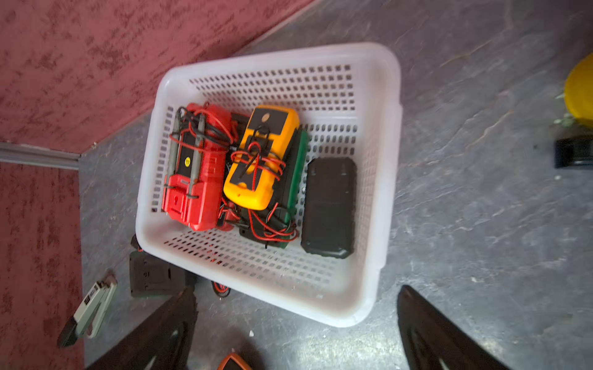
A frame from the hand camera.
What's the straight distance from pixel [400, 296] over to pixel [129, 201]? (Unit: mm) 604 mm.
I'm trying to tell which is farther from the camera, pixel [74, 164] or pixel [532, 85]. Pixel [74, 164].
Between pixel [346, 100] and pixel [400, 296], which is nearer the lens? Pixel [400, 296].
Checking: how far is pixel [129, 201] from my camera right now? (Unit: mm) 502 mm.
